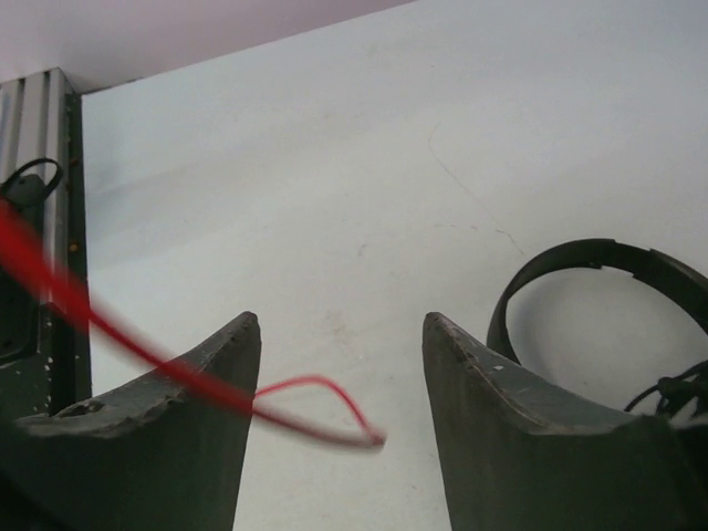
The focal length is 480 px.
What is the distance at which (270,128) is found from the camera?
45.8 cm

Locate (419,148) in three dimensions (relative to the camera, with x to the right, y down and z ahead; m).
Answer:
(0.058, -0.103, 0.422)

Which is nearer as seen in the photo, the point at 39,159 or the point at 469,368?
the point at 469,368

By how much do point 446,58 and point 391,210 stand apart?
226 millimetres

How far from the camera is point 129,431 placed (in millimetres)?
63

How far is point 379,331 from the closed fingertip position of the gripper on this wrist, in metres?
0.171

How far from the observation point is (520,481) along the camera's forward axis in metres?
0.068

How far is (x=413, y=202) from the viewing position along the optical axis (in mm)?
383

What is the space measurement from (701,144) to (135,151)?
50.3 centimetres

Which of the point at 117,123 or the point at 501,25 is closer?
the point at 117,123

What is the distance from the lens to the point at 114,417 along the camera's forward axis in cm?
7.0

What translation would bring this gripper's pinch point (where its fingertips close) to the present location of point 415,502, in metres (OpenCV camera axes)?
(0.037, 0.108, 0.104)

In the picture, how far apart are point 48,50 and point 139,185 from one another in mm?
278

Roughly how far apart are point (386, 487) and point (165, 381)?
0.202 meters

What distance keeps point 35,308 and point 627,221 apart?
17.40 inches

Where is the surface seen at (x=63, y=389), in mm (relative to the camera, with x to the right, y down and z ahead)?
(-196, 84, 313)

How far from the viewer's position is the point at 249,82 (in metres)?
0.511

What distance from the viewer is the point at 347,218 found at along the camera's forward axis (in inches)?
14.94

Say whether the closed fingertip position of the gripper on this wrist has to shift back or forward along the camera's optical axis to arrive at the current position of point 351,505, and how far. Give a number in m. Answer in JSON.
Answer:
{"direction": "forward", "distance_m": 0.106}

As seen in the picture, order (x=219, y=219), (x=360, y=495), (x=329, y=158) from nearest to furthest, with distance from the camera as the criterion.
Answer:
1. (x=360, y=495)
2. (x=219, y=219)
3. (x=329, y=158)

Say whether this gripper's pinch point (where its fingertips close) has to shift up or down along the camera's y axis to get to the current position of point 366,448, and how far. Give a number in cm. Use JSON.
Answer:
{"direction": "down", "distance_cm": 8.7}

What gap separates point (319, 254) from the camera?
0.360 meters

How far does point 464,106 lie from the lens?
0.452 metres

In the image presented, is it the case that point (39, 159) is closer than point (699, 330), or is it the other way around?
point (699, 330)

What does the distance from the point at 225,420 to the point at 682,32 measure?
60.4cm

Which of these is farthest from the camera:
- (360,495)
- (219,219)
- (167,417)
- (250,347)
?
(219,219)

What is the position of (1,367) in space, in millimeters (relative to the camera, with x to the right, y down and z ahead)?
(-244, 71, 319)
